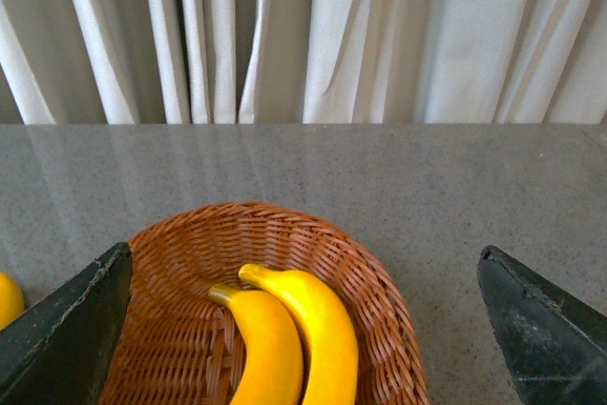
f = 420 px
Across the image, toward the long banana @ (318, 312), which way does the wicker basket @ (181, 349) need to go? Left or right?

right

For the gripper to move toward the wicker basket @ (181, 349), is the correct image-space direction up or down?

down

